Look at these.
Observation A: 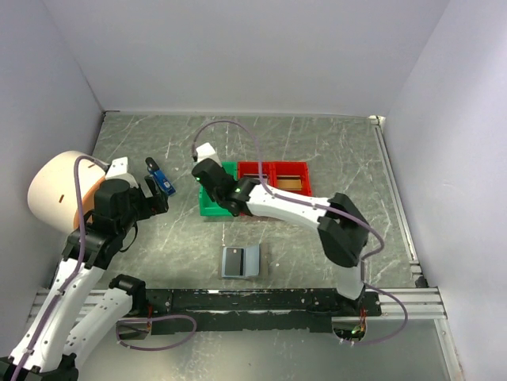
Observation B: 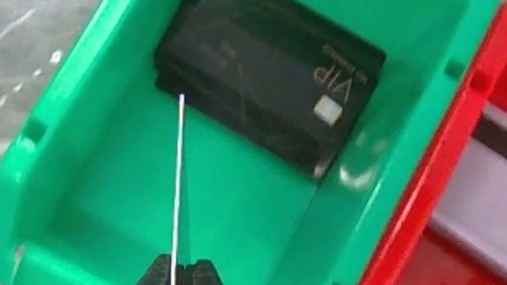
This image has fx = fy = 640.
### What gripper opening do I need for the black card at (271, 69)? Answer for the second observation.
6.5cm.

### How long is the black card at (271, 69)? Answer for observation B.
9.2cm.

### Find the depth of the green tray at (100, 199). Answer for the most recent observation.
28.2cm.

